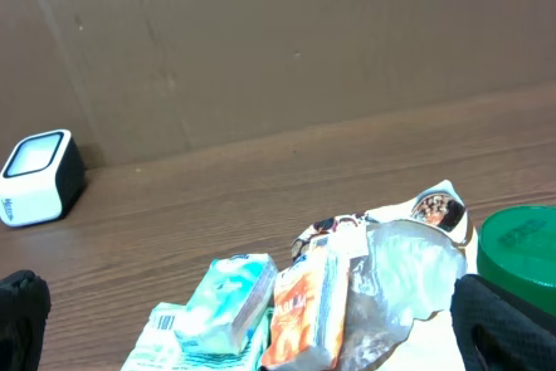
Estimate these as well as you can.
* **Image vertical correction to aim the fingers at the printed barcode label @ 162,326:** down
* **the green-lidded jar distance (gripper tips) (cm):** 16.7
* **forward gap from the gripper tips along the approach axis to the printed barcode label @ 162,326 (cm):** 15.5
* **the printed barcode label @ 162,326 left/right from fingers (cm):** left by 7.4
